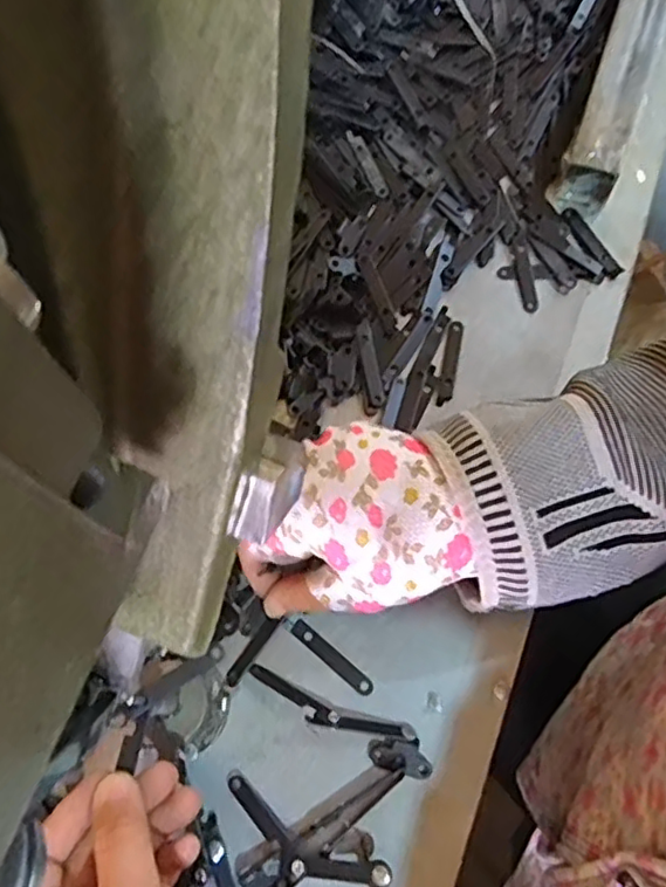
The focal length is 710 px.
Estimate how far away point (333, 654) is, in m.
0.353
